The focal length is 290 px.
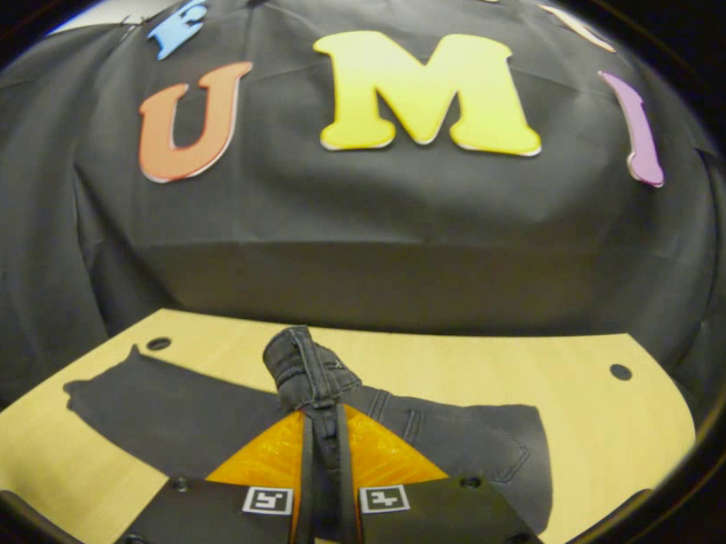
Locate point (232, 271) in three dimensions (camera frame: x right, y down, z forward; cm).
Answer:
(-25.5, -0.4, 51.7)

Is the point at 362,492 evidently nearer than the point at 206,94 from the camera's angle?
Yes

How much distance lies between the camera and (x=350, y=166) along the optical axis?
43.2cm

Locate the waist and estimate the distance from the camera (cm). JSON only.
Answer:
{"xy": [302, 369], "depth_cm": 14.6}

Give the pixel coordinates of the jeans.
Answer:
(171, 415)

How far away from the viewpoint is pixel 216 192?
0.462m

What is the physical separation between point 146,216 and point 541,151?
0.793 m

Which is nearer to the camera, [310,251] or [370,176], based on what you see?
[370,176]

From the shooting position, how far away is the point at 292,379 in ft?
0.476

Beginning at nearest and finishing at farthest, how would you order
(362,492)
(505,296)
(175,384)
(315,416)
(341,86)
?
1. (362,492)
2. (315,416)
3. (175,384)
4. (341,86)
5. (505,296)

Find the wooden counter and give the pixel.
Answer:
[605,428]

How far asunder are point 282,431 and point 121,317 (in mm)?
793

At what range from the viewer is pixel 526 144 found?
0.378m

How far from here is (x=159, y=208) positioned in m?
0.477

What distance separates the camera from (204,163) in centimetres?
44.3

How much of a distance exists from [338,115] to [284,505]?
51.5cm

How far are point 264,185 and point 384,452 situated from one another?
1.575 feet

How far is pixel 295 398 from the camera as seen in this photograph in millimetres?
134

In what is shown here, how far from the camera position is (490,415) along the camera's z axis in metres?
0.265

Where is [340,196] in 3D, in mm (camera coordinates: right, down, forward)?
(-33, -141, 450)
